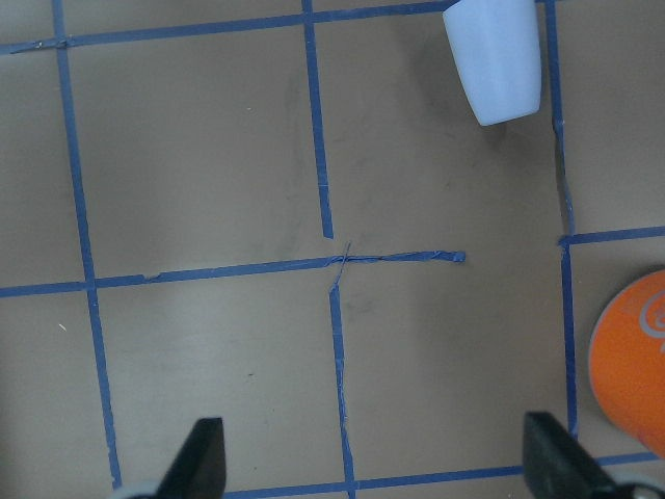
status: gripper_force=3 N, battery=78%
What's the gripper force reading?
The gripper force is 3 N.
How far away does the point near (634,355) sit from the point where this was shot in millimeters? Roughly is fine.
420
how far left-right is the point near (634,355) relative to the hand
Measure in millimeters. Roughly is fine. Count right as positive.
248
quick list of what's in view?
blue tape lines, pale tapered object, round orange object, dark gripper tips
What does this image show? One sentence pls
A view down onto a grey-brown surface marked with a grid of blue tape, with a pale tapered object near the top, a round orange object at the right, and dark gripper tips at the bottom edge.
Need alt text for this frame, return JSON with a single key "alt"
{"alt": "Blue tape grid on a grey-brown surface with a pale blue-white tapered object and a round orange object"}
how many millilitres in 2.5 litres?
2500 mL
